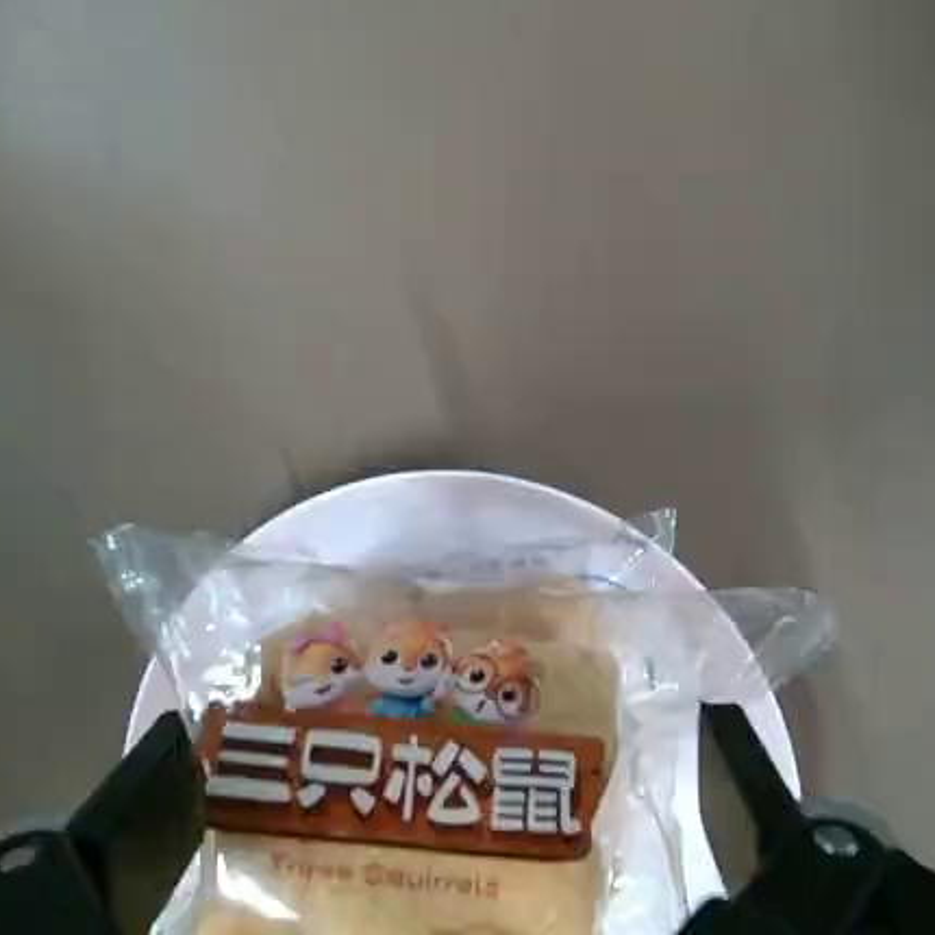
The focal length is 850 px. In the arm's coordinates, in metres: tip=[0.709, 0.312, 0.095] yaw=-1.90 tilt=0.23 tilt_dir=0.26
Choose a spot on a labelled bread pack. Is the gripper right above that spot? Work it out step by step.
Labelled bread pack: pixel (409, 759)
Spot straight below the gripper: (460, 711)
Error right in the image ~ -0.005 m
Error up in the image ~ -0.003 m
Image right, in the arm's axes = (cos(yaw), sin(yaw)) = (cos(-1.90), sin(-1.90)) = (-0.323, -0.946)
Image up, in the arm's axes = (-sin(yaw), cos(yaw)) = (0.946, -0.323)
Move = error right * image right + error up * image up = -0.005 * (-0.323, -0.946) + (-0.003) * (0.946, -0.323) = (-0.001, 0.006) m
Target = tip + move = (0.709, 0.312) + (-0.001, 0.006) = (0.708, 0.318) m
Length of the move = sqrt((-0.001)**2 + 0.006**2) = 0.006 m
Lined up (within 0.02 m)? 0.006 < 0.02, so yes
